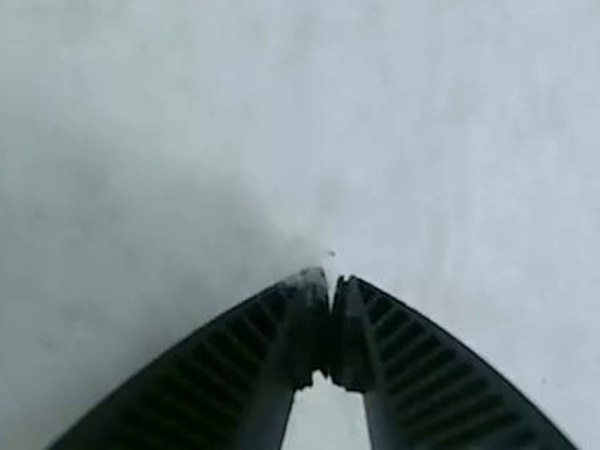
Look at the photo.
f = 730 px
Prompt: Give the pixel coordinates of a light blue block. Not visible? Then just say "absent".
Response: absent

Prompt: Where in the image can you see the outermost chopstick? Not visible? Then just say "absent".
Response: absent

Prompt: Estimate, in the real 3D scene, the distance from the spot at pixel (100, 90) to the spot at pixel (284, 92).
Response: approx 0.035 m

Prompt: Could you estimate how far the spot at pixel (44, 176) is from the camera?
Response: 0.139 m.

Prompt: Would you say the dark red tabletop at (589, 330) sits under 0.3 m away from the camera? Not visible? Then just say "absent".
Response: absent

